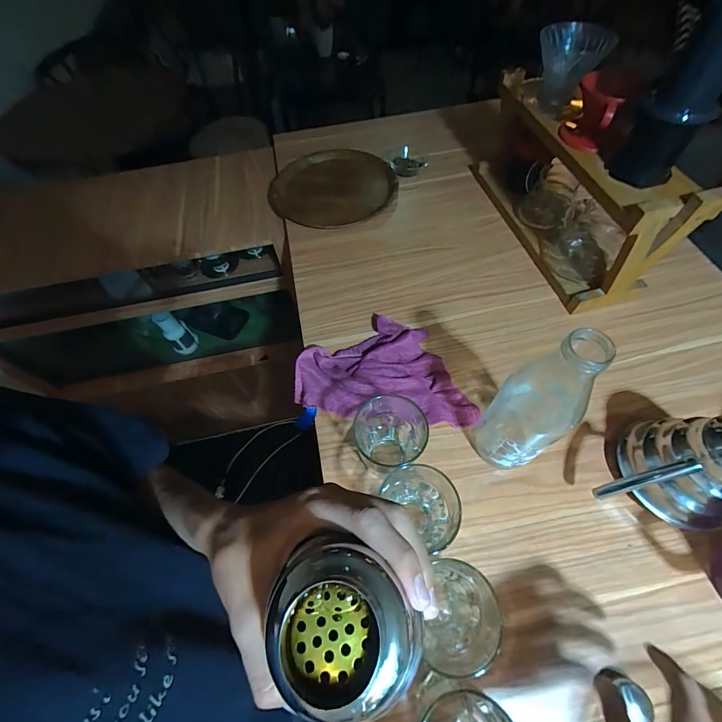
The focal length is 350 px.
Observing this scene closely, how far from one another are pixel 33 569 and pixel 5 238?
111.7 centimetres

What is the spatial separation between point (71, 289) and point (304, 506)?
1.007 meters

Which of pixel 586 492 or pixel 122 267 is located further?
pixel 122 267

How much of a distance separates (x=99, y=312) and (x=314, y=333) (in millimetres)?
666

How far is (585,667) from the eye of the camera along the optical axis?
1.276 ft

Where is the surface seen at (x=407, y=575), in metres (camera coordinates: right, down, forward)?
(0.022, 0.103, 0.168)

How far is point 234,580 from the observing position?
205mm

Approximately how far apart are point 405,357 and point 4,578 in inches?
19.91

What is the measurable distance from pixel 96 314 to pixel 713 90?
4.080 feet

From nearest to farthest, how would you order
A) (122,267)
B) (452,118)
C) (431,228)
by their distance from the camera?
1. (431,228)
2. (122,267)
3. (452,118)

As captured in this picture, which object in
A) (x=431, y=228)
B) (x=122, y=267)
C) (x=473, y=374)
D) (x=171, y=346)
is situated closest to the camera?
(x=473, y=374)

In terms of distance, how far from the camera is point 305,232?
778mm

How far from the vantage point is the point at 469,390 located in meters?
0.570

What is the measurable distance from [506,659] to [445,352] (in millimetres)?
411

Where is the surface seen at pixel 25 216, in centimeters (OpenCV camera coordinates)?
(-91.9, -39.7, 95.6)

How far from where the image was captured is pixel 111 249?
895 millimetres

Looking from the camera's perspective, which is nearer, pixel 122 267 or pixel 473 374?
pixel 473 374

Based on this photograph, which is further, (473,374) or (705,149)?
(705,149)

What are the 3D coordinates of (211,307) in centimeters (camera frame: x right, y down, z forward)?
(-53.0, -18.8, 123.5)

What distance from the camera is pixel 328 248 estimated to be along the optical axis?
75.3 centimetres

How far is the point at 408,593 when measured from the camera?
0.543ft

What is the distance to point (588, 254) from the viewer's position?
0.628 meters

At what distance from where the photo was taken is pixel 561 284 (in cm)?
65.4
